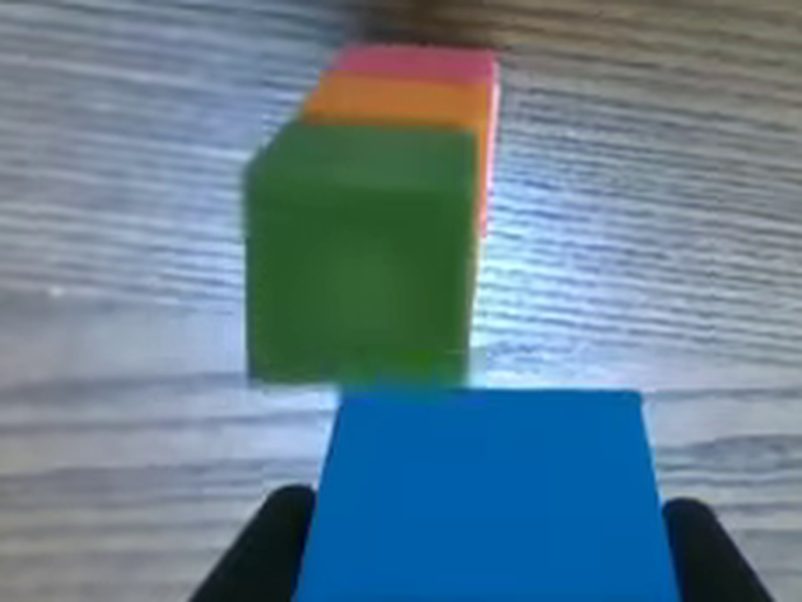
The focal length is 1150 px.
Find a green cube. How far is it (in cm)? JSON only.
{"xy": [358, 190], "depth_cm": 13.0}
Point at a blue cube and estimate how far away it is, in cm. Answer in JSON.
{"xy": [492, 600], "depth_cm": 7.3}
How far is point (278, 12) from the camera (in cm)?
22.3
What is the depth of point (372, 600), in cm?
7.3
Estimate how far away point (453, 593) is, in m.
0.073
